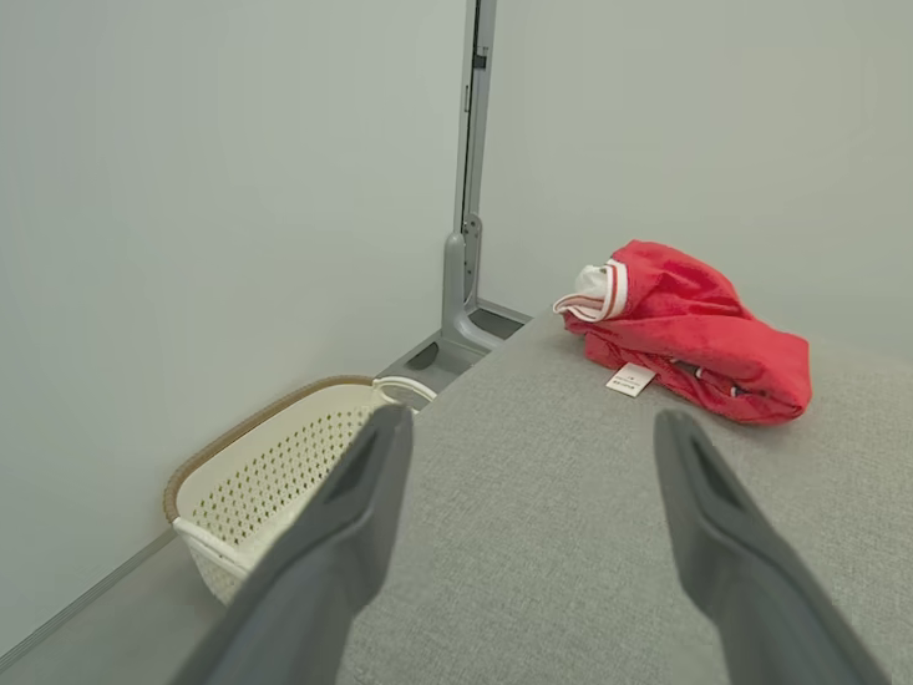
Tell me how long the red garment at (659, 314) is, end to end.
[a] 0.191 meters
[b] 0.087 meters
[a]

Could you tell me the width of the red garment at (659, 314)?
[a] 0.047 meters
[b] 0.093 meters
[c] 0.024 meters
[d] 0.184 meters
[b]

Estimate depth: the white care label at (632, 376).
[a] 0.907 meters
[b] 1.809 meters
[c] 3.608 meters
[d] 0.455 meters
[d]

